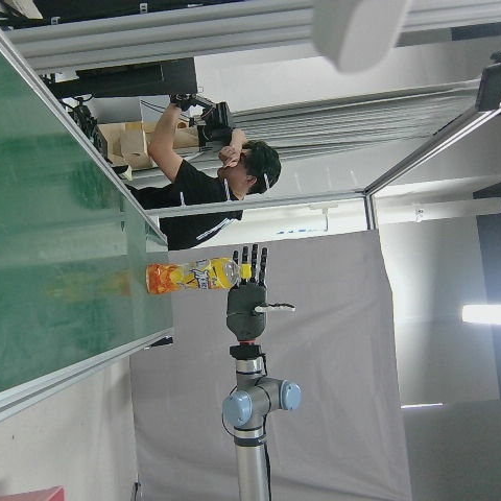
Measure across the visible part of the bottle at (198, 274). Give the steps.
True size ≈ 5.9 cm
Opposite edges: (197, 261), (199, 288)
Size in pixels = √((199 − 197)² + (288 − 261)²) = 27 px
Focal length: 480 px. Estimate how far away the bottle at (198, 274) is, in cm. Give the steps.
Depth = focal length × true size / size in pixels = 480 × 5.9 / 27 = 104.9 cm
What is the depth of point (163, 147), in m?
1.99
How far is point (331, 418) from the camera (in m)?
1.64
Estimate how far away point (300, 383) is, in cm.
166.2
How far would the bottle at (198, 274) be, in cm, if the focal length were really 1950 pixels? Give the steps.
Depth = focal length × true size / size in pixels = 1950 × 5.9 / 27 = 426.1 cm
